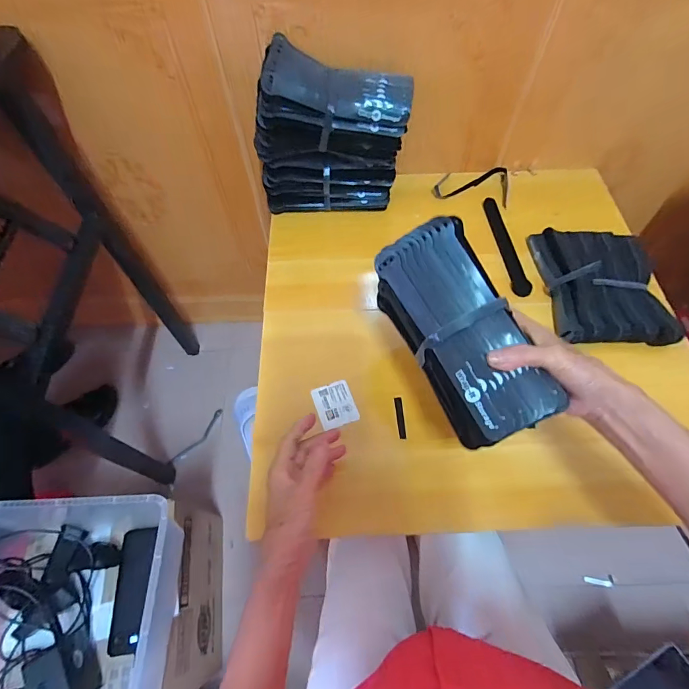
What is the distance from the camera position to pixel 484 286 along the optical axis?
0.359 metres

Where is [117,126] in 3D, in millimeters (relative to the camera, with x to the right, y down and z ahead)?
(-377, -362, 643)

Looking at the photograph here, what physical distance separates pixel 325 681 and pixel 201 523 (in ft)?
1.421

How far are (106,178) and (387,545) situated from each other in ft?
2.572

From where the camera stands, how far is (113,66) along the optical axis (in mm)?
564

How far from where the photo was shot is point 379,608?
1.501 feet

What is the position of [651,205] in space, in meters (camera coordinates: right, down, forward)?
(0.628, -0.283, 0.792)

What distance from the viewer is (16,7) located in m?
0.490

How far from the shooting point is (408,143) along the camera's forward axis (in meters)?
0.649

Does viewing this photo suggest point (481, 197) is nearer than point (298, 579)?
No

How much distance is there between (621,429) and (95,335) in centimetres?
121.0

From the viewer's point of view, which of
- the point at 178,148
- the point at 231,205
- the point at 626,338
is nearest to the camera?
the point at 626,338

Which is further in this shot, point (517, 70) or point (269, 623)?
point (517, 70)

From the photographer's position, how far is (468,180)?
70.5 centimetres

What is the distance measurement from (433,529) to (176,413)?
0.818 m

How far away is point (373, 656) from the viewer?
0.429 m

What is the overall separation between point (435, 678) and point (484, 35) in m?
0.734

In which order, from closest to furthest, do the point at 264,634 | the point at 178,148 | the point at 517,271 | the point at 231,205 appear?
the point at 264,634, the point at 517,271, the point at 178,148, the point at 231,205

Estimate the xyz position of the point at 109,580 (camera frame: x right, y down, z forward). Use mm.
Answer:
(-361, 363, 595)

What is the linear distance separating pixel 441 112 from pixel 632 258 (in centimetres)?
36.8

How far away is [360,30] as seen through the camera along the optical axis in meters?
0.524

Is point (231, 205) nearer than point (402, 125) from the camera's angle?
No

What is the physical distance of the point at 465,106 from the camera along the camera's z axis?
1.983 ft
